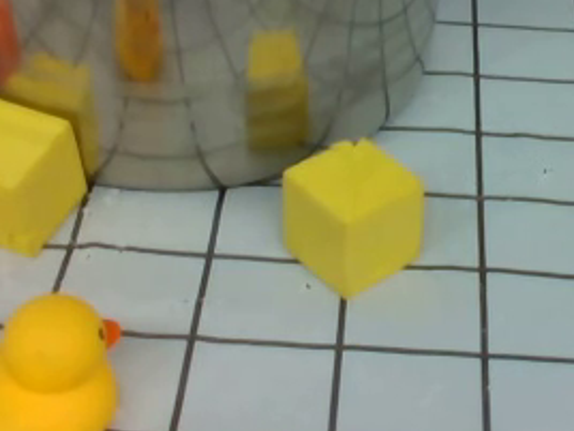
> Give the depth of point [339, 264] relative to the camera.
44.0 centimetres
